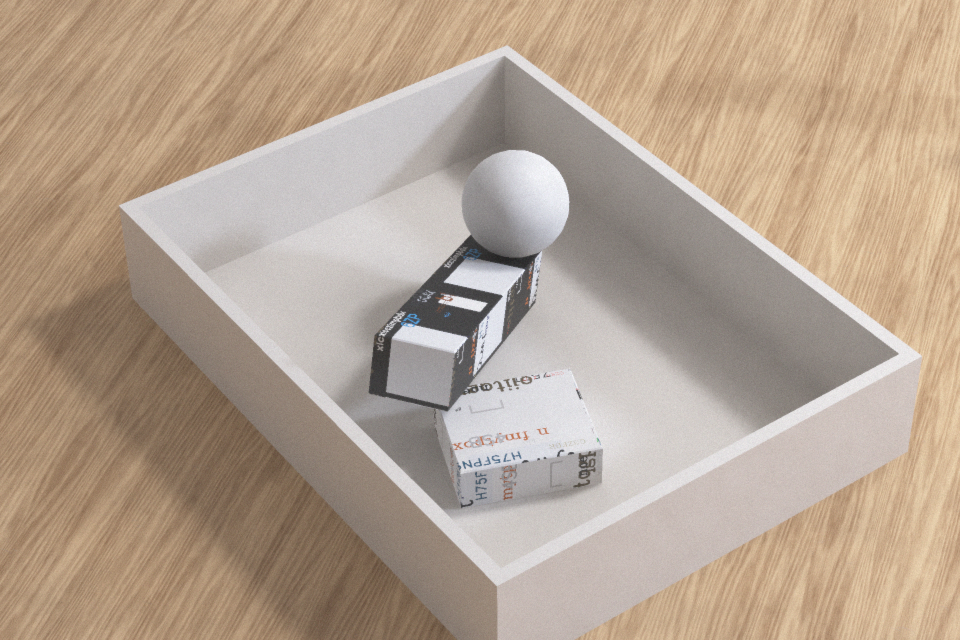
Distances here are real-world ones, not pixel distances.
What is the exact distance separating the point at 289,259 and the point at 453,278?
0.159 m

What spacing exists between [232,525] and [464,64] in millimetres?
389

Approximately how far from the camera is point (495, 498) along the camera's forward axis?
1.302 meters

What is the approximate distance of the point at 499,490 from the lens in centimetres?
129.9

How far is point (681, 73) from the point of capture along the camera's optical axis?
1642mm

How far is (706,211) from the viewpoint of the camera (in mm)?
1398

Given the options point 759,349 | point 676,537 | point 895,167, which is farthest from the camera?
point 895,167

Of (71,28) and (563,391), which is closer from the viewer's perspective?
(563,391)

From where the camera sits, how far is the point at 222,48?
1675 millimetres

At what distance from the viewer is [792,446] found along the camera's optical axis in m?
1.257

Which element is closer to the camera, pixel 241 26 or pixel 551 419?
pixel 551 419

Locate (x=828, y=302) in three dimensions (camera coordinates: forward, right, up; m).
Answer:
(1.328, 0.205, 0.010)

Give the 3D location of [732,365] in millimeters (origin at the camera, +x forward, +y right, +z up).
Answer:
(1393, 156, -28)

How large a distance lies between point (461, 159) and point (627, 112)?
0.132 metres

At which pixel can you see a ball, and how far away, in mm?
(515, 203), 1366 mm

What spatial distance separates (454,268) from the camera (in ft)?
4.524

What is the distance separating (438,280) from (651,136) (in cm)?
28.8

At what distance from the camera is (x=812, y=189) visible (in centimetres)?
153.4
